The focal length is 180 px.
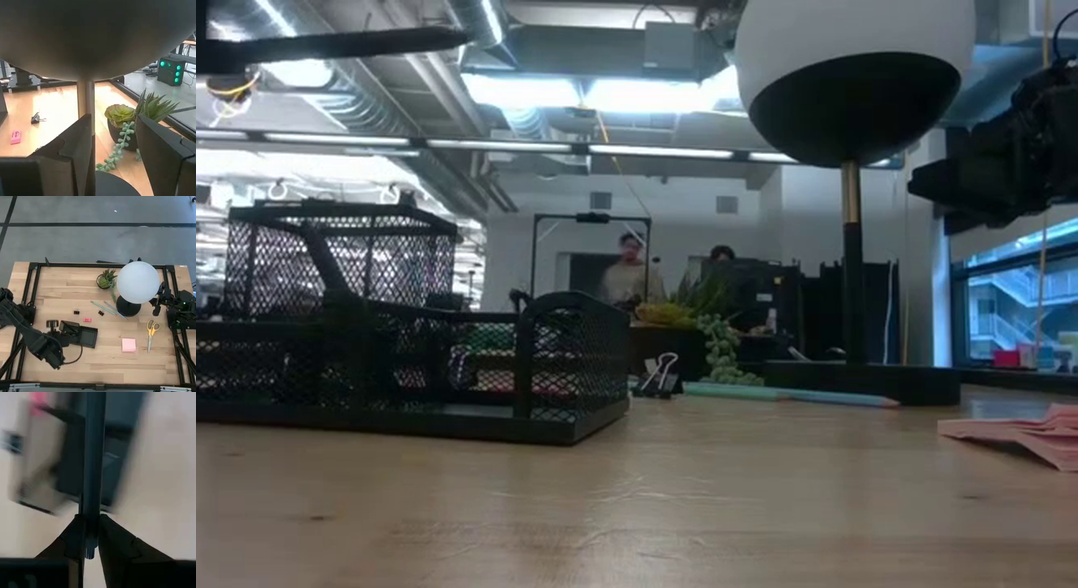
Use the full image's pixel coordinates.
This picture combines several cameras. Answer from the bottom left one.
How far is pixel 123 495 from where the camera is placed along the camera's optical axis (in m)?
0.26

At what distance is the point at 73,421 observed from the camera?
0.848 ft

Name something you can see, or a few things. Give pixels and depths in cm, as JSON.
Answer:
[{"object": "black pen", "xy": [92, 457], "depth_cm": 8.6}]

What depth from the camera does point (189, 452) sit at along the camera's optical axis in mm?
236

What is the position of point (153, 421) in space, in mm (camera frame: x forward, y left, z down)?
(239, -69, -87)

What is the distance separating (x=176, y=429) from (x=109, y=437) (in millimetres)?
81

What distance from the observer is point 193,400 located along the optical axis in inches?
8.95

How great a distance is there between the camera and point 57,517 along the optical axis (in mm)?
287

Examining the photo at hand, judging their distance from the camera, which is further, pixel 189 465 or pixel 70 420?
pixel 70 420

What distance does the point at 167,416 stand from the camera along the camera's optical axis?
23.5cm

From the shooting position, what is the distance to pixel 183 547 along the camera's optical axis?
255 millimetres

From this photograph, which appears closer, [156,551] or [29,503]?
[156,551]

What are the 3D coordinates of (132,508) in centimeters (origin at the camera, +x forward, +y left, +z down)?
(26.0, -4.7, 2.6)

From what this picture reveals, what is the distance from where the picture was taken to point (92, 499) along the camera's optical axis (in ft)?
0.30

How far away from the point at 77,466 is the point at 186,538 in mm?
178

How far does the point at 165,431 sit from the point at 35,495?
0.701 ft

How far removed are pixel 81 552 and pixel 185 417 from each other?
0.755 feet
